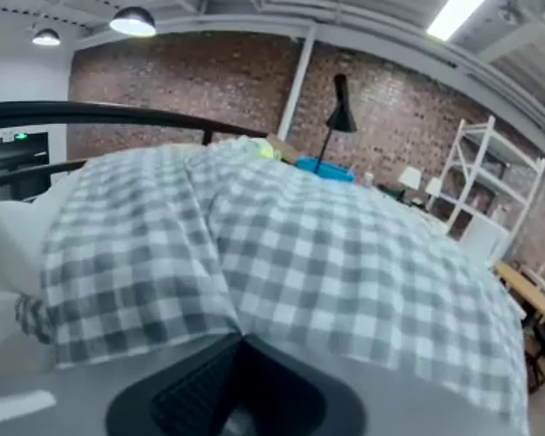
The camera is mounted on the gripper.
When you look at this photo, can you tell me which of the two, the surface at (127, 69) or the surface at (406, 120), is positioned farther away from the camera that took it?
Answer: the surface at (127, 69)
Range to the surface at (258, 90)?
Answer: 2.77 m
Depth estimate for the surface at (189, 111), please.
Answer: 3.10 m
i need the depth for the surface at (327, 159)
Answer: 2.79 m
what depth is the surface at (359, 132) at
Answer: 2.60 m
What's the 3D distance the surface at (359, 132) to the surface at (248, 101)?
Answer: 1.56 m
Depth to the surface at (248, 101), please.
Answer: 2.84 m
